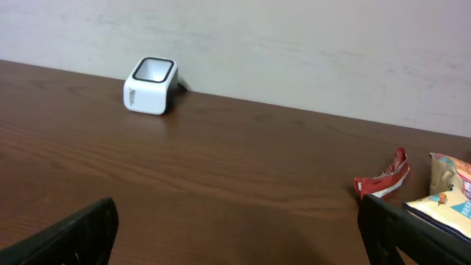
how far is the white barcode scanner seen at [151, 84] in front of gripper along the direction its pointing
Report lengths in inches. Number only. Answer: 15.2
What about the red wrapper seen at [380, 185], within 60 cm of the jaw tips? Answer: Yes.
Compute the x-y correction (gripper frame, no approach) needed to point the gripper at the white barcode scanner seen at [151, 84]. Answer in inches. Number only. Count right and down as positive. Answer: [-6.4, 1.5]
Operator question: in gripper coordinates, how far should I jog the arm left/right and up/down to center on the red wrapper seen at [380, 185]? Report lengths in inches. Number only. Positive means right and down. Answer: [8.5, 5.8]
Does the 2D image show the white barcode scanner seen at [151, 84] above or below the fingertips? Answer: Above.
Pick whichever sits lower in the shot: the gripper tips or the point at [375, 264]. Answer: The point at [375, 264].
